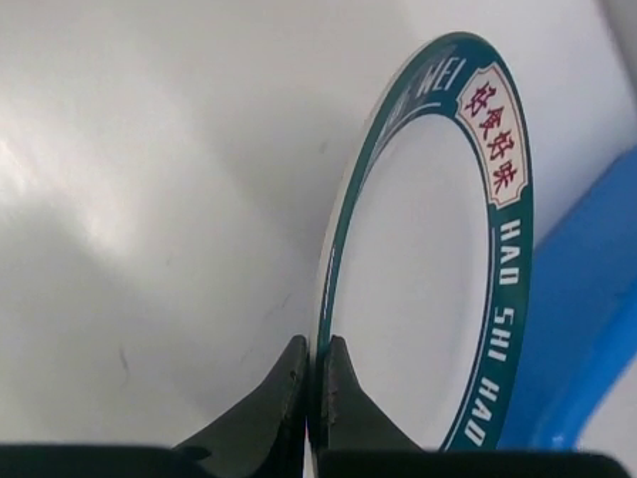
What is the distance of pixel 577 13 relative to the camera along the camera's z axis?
44.4 cm

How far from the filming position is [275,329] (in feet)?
1.07

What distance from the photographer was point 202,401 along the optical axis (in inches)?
12.15

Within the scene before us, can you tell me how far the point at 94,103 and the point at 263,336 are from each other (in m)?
0.15

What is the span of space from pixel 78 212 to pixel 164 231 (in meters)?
0.04

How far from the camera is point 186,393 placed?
0.30m

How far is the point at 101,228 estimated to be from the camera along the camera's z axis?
11.43 inches

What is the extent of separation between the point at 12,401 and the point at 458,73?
0.25m

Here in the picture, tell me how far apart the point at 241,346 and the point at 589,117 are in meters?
0.34

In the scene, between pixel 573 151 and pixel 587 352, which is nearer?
pixel 587 352

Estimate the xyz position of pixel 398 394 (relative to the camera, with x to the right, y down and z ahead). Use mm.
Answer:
(32, 62, 217)

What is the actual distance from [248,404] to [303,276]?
243 mm

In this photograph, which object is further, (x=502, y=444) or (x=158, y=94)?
(x=158, y=94)

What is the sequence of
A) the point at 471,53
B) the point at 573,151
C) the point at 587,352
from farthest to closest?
the point at 573,151 → the point at 587,352 → the point at 471,53

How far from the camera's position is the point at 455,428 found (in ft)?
0.81

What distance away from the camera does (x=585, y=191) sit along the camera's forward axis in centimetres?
45.0

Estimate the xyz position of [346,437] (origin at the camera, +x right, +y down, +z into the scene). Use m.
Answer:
(0.004, 0.029, 0.079)

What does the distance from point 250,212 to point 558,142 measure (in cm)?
25.9

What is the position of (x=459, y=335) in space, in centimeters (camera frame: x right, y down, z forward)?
(6.5, 4.4, 25.3)

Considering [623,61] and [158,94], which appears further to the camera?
[623,61]

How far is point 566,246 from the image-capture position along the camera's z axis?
38.2 cm

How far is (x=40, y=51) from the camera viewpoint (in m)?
0.28

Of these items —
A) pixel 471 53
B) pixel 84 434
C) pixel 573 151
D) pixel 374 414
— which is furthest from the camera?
pixel 573 151
